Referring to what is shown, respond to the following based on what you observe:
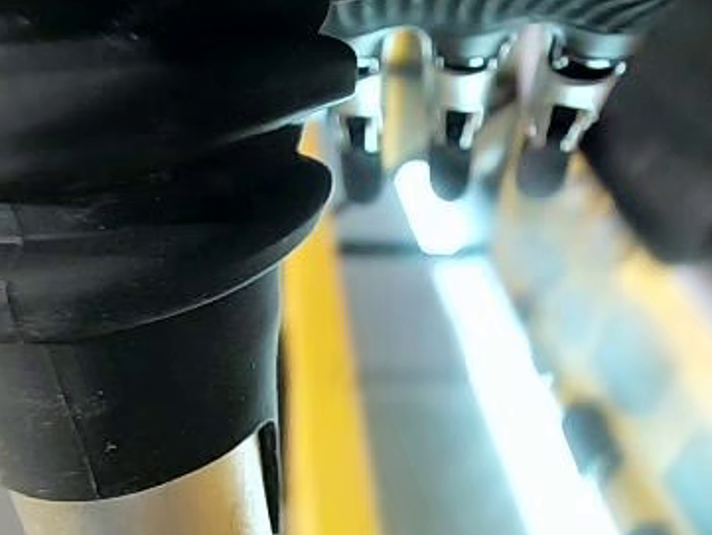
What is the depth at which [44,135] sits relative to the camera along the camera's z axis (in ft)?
0.162

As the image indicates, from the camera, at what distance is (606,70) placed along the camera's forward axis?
0.457ft

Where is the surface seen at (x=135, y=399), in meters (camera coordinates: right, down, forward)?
(-0.024, 0.014, 0.065)

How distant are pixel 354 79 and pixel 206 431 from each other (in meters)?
0.046

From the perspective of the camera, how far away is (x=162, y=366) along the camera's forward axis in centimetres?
6.4

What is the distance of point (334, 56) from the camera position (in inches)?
2.62

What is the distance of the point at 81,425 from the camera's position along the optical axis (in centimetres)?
6.5

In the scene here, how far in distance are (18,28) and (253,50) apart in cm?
1.9

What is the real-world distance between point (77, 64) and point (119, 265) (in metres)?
0.018

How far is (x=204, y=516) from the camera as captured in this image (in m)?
0.076

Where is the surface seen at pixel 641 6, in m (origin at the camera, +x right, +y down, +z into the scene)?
(0.049, -0.045, 0.100)

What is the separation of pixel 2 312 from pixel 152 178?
18 millimetres

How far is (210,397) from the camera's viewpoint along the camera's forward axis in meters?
0.070

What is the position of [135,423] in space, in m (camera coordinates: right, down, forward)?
(-0.025, 0.017, 0.067)

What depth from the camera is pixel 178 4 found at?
0.172ft

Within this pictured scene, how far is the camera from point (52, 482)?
6.9cm
